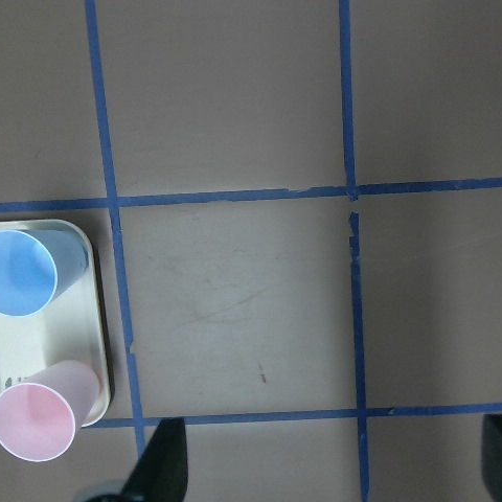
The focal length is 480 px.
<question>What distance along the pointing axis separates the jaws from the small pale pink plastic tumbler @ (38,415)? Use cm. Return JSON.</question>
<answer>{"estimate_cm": 29.9}</answer>
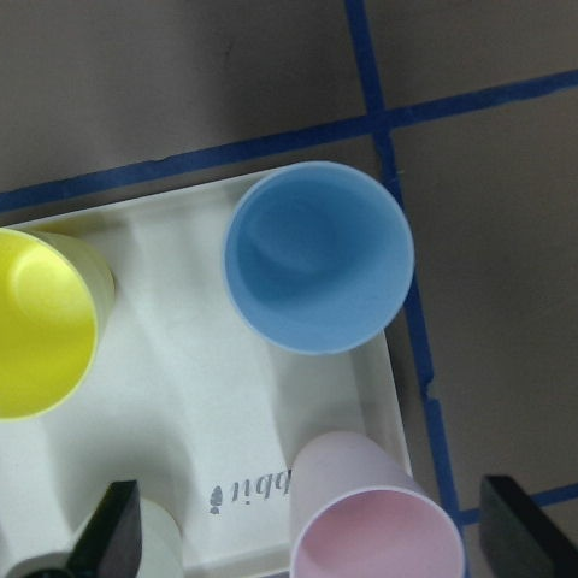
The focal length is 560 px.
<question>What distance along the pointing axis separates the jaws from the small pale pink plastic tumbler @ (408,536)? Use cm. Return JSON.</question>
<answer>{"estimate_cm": 10.8}</answer>
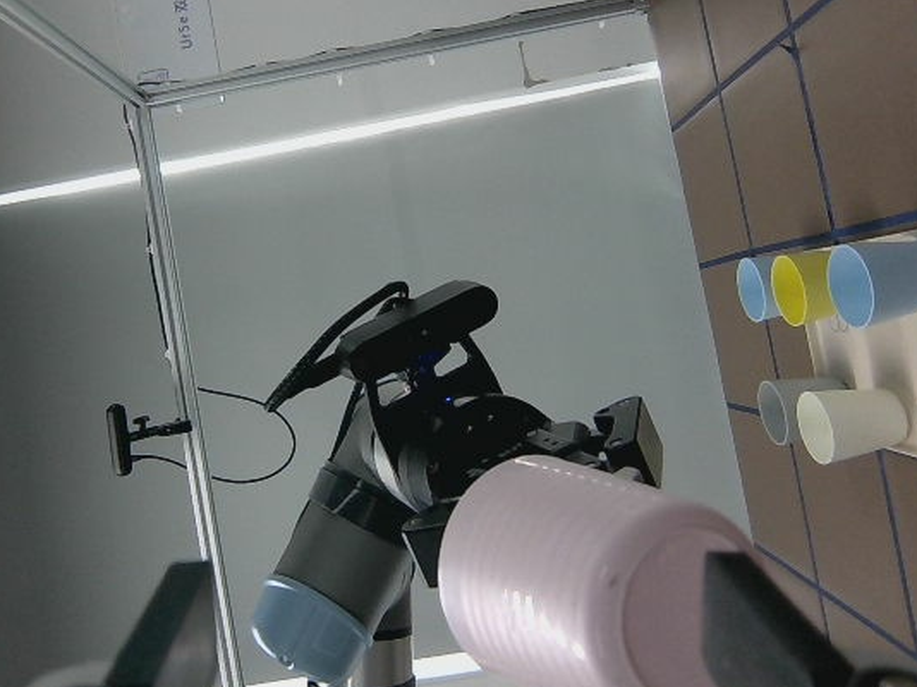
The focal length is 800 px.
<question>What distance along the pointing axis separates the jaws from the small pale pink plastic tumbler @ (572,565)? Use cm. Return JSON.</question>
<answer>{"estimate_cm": 6.7}</answer>
